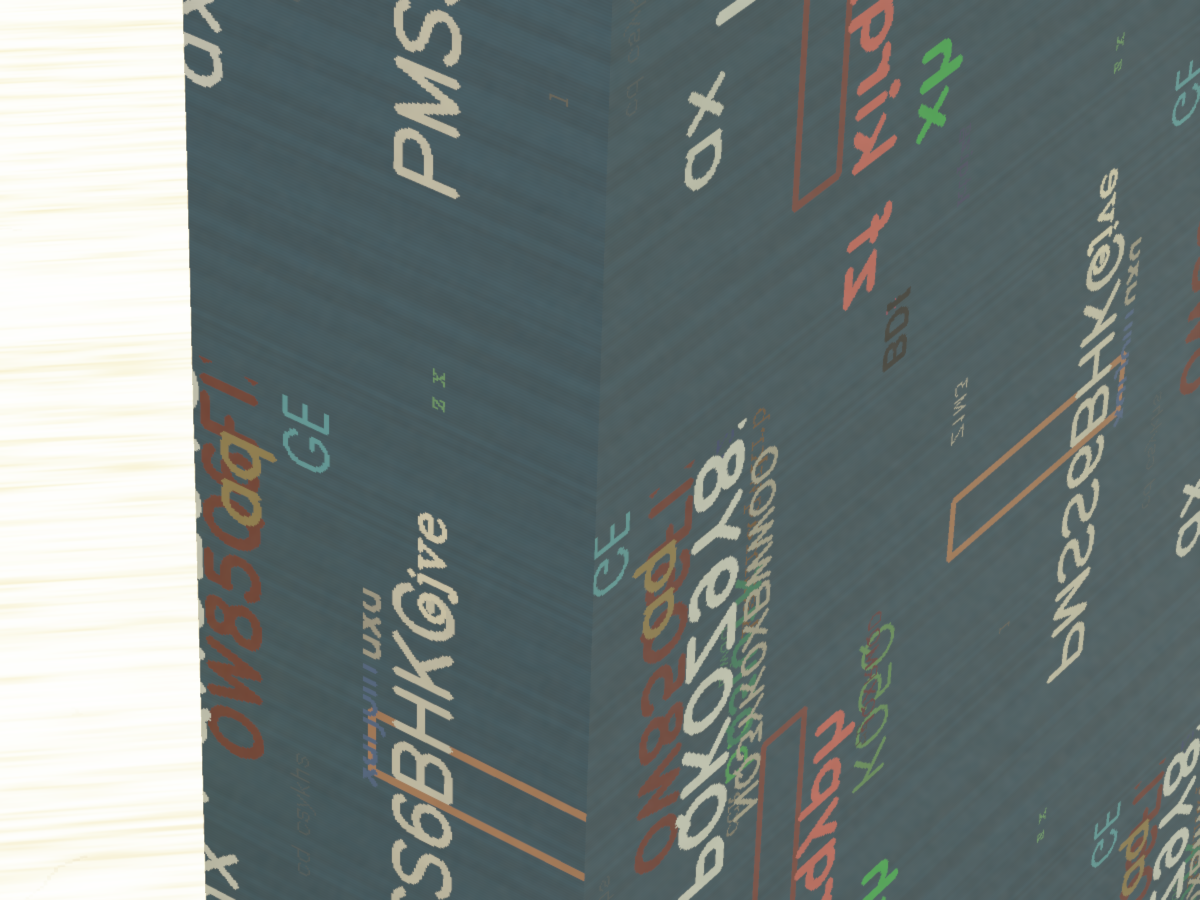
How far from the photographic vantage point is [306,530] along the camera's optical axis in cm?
52.5

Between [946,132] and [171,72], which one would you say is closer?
[946,132]

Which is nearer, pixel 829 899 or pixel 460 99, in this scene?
pixel 460 99

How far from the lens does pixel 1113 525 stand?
604 millimetres

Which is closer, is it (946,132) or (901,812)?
(946,132)

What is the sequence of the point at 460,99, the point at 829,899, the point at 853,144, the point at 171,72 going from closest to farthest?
the point at 460,99
the point at 853,144
the point at 829,899
the point at 171,72

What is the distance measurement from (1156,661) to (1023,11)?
0.408 ft

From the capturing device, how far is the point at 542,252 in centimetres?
48.4

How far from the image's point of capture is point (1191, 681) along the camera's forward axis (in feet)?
2.11

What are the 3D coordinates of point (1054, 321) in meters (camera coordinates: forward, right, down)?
(0.569, 0.050, -0.014)

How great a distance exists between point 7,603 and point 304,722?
309 mm

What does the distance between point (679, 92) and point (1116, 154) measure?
0.10m

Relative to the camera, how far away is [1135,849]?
65.0 centimetres

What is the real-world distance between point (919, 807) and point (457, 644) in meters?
0.09

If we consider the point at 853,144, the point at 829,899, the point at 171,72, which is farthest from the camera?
the point at 171,72

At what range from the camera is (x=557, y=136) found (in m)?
0.47

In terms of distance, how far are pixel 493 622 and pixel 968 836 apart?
10.8cm

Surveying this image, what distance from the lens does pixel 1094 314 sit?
577mm

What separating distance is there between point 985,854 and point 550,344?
143mm

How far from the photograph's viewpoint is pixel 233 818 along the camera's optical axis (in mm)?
556

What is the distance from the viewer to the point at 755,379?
51.4 cm

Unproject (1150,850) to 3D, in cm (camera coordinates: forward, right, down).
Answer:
(65.4, 7.0, 5.1)

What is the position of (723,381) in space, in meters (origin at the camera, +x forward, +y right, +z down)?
(0.508, 0.012, -0.007)
